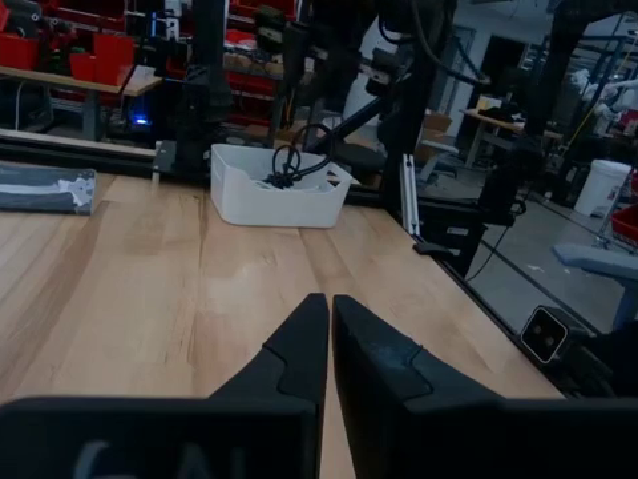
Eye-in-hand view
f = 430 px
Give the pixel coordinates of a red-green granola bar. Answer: Red-green granola bar not visible
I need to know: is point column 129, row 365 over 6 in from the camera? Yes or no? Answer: Yes
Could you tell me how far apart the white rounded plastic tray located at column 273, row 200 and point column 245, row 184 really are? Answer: Approximately 1.9 in
